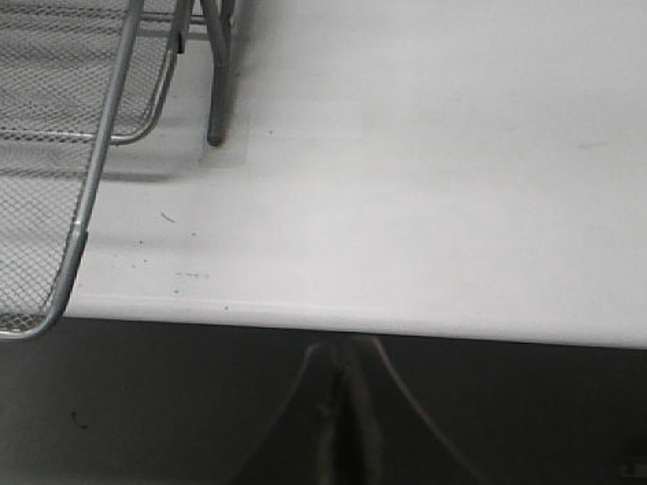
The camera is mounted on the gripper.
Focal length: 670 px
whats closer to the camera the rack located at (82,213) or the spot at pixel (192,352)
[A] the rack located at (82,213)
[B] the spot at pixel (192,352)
[A] the rack located at (82,213)
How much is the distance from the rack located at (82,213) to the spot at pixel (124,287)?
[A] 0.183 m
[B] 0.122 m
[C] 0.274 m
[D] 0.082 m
[B] 0.122 m
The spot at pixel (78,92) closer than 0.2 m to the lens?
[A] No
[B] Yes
[A] No
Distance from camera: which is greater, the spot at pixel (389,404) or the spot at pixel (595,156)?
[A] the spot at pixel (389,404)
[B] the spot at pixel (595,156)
[B] the spot at pixel (595,156)
